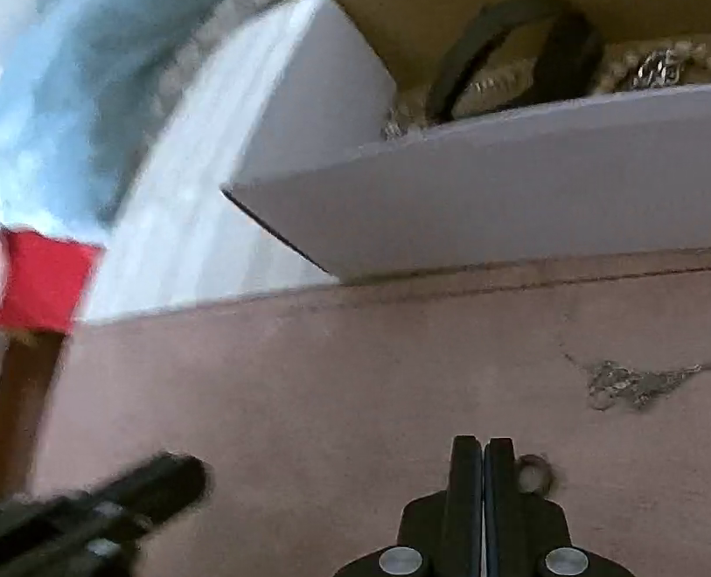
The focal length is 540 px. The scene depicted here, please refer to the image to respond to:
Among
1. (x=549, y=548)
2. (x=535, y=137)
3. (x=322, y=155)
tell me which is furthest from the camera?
(x=322, y=155)

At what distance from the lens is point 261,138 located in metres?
0.20

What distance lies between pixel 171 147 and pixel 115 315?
155 mm

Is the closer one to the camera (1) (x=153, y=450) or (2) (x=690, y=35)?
(2) (x=690, y=35)

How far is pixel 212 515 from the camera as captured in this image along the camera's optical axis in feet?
0.71

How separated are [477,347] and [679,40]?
16.2 cm

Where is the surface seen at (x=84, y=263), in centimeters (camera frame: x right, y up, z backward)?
(-33.3, 3.3, -59.7)

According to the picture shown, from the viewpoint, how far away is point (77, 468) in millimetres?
305

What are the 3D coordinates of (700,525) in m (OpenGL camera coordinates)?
(0.089, -0.064, -0.112)

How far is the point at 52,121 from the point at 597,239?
0.49m

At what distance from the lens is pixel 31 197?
0.45 meters

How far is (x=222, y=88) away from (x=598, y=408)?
1.297 ft

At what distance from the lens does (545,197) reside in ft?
0.48

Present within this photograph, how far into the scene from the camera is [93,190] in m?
0.46

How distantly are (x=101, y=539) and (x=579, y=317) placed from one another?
0.543ft

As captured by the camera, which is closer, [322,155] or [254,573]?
[254,573]

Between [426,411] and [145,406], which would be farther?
[145,406]

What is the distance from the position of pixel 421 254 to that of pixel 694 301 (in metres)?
0.10

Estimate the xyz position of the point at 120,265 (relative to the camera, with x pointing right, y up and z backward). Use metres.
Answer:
(-0.179, 0.019, -0.380)

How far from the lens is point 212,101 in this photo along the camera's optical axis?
1.387 ft

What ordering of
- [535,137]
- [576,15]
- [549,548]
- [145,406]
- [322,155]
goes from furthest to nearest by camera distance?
[145,406] → [322,155] → [576,15] → [535,137] → [549,548]

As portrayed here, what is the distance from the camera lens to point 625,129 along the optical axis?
113mm

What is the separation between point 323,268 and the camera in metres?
0.23
